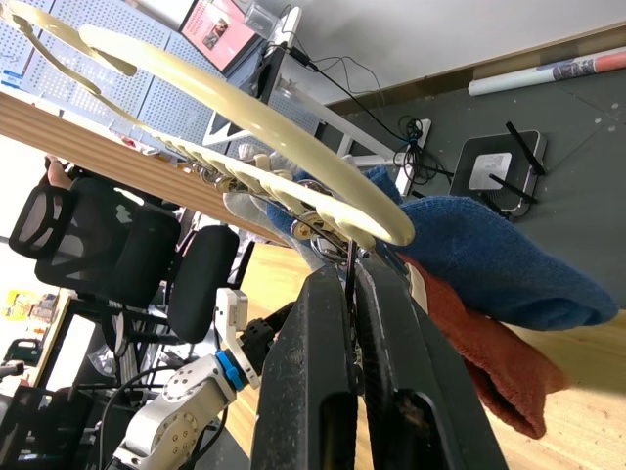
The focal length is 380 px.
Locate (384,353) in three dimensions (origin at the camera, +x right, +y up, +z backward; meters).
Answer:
(0.012, -0.020, -0.064)

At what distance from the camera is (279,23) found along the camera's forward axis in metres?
1.134

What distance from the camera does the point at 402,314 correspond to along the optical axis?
0.071 m

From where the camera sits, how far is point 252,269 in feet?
2.481

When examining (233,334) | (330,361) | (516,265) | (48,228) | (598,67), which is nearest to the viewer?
(330,361)

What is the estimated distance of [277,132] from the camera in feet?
0.218

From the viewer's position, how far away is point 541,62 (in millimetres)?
1110

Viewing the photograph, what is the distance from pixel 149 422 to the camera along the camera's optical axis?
0.320m

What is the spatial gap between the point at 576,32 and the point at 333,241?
1212 millimetres

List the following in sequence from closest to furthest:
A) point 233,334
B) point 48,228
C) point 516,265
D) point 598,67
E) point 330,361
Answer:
point 330,361, point 516,265, point 233,334, point 598,67, point 48,228

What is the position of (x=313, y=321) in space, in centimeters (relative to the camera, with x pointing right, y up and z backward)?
(0.0, -1.6, -7.1)

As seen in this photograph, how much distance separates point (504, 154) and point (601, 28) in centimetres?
36.7

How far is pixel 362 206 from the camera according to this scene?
0.255 ft

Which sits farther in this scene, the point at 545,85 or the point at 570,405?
the point at 545,85

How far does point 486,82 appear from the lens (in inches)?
49.59

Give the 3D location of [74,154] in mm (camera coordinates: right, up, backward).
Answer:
(-236, 79, -374)

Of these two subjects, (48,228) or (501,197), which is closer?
(501,197)

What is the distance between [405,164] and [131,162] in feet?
3.789

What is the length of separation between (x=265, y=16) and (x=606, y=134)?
0.973m

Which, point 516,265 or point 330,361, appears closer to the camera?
point 330,361

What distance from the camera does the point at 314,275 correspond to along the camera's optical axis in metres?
0.087

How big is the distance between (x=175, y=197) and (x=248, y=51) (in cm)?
101.0

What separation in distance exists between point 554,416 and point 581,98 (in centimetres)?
103.9
